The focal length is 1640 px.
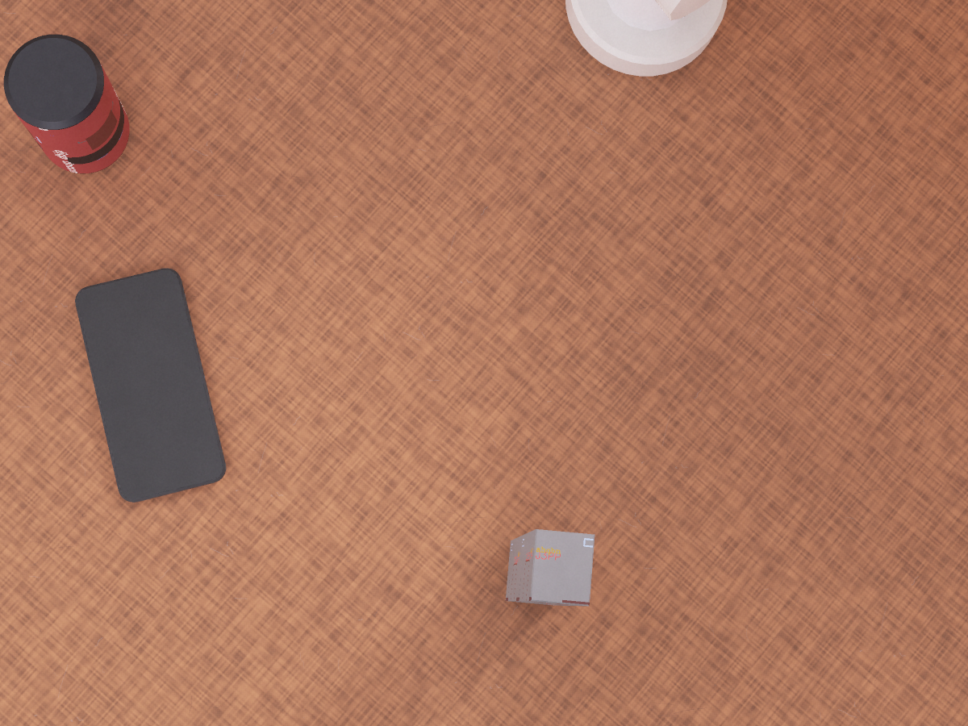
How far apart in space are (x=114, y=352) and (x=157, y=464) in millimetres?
87

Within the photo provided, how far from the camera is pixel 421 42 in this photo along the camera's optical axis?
1234 millimetres

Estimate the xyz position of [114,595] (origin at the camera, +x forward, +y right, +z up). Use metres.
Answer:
(1.161, -0.262, -0.165)

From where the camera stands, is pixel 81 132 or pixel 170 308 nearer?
pixel 81 132

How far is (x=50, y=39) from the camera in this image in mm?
1091

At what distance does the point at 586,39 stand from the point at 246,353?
344mm

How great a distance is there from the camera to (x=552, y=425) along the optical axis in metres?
1.20

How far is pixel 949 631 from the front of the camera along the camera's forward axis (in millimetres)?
1196

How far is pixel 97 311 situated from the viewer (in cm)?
118.1

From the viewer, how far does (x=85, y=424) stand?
1.18m

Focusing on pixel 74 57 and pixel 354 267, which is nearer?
pixel 74 57

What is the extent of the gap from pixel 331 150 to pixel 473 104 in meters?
0.11

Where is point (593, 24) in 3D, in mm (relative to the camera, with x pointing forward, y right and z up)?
(1208, 81, 250)

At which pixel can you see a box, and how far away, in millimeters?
(551, 568), 989 millimeters

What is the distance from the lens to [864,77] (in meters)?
1.25

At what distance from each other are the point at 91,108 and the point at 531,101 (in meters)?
0.33

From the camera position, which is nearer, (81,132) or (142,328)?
(81,132)

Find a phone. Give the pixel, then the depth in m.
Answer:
(150, 385), 1.176 m

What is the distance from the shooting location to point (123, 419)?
1.17 meters
